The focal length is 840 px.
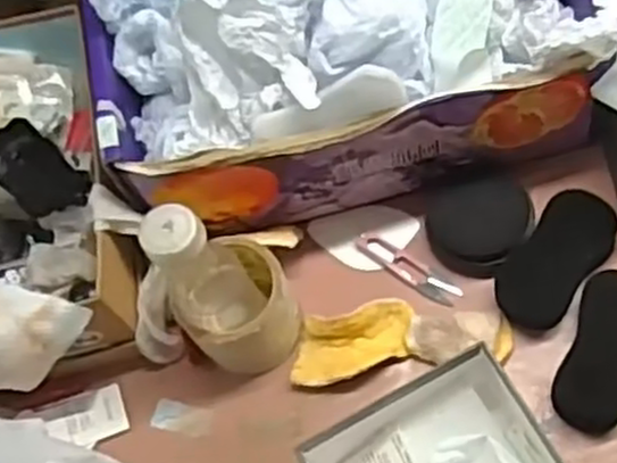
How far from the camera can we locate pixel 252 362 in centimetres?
69.6

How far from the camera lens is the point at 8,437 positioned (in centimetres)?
62.2

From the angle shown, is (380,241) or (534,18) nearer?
(534,18)

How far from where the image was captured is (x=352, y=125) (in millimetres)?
641

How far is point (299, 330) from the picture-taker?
71.1cm

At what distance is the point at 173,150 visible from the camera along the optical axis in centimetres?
66.2

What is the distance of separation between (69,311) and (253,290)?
13.3 centimetres

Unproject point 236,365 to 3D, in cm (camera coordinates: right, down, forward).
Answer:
(-5.6, 10.9, 69.2)

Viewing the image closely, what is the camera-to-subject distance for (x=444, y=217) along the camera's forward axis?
0.706 meters

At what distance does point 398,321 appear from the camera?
0.690 metres

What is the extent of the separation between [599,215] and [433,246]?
14.5 centimetres

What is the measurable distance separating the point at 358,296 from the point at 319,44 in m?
0.217

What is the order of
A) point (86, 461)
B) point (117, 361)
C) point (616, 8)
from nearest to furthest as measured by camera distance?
1. point (86, 461)
2. point (117, 361)
3. point (616, 8)

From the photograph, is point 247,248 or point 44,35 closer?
point 247,248

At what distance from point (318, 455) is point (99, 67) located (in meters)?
0.349

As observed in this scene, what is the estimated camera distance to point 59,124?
0.810m

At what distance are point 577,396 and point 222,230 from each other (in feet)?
1.082

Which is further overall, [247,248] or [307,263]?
[307,263]

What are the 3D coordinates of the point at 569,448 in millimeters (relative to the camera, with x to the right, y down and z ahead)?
(204, 171, 628)

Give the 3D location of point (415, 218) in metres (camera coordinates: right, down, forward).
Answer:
(0.096, -0.011, 0.749)

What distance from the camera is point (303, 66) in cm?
64.4

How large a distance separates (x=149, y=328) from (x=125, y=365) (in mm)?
43

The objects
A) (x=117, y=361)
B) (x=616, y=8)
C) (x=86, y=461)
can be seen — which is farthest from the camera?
(x=616, y=8)
